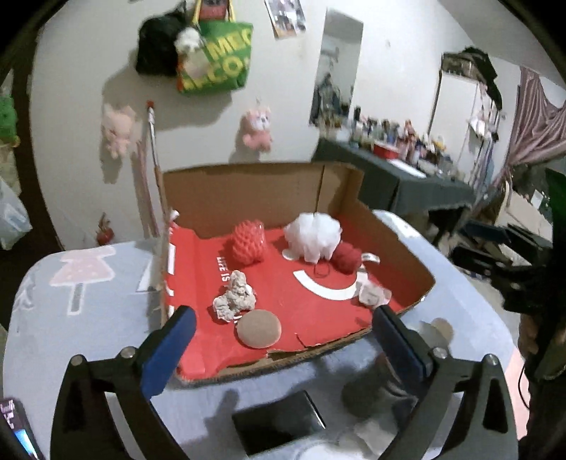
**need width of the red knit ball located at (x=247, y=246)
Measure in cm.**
5

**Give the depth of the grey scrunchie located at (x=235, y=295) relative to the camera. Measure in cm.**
25

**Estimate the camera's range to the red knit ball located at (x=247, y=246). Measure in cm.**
32

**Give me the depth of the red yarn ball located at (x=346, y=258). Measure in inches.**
14

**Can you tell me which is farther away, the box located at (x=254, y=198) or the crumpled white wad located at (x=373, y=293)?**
box

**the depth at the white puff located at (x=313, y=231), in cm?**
35

